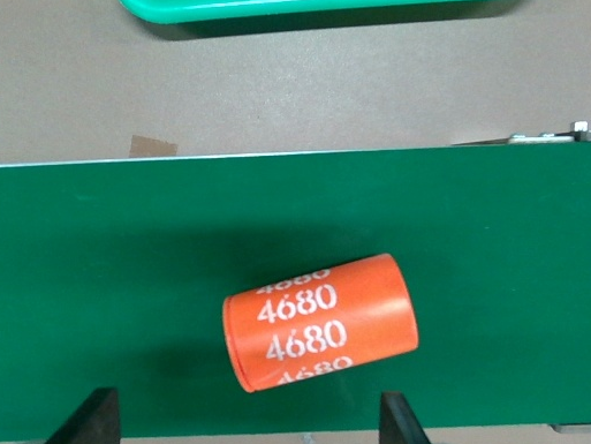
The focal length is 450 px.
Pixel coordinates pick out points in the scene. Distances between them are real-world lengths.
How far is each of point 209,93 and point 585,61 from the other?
23.3 cm

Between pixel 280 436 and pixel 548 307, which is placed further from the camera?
pixel 280 436

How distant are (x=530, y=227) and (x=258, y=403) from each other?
16.4 cm

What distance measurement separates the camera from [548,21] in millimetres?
277

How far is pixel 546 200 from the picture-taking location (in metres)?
0.22

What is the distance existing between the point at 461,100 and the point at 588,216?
0.10 m

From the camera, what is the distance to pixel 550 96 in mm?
284

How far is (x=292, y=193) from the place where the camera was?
0.710 feet

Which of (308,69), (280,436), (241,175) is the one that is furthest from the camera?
(280,436)

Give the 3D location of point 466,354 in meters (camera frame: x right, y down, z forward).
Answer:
(0.088, 0.069, 0.229)

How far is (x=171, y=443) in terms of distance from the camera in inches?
12.21

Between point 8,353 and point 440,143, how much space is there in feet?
0.90

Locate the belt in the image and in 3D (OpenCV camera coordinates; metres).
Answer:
[319,406], at (0.013, 0.097, 0.229)

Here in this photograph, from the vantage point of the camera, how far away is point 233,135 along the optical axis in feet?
0.93

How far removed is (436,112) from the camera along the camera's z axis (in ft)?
0.93

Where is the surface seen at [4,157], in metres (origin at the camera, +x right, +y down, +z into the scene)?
(-0.187, -0.041, 0.280)

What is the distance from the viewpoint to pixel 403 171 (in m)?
0.22

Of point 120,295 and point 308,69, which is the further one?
point 308,69
